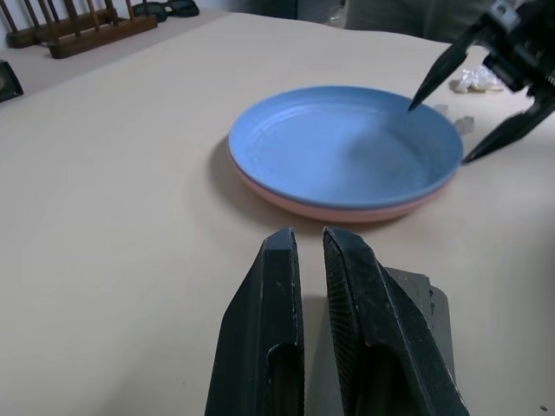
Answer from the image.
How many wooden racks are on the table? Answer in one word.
One

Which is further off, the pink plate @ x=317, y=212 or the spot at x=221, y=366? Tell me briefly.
The pink plate @ x=317, y=212, I'd say.

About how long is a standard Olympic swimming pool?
An Olympic swimming pool is 50 metres long.

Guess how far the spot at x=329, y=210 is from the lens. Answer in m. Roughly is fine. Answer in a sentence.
I'd say 0.23 m.

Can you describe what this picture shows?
A blue plate sits on top of a pink one on a pale tabletop, with dark gripper jaws in the foreground, another dark gripper at the right and a wooden rack in the background.

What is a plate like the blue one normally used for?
It is normally used for serving or holding food.

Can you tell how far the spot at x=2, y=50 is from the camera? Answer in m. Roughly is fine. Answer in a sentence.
Its depth is about 0.57 m.

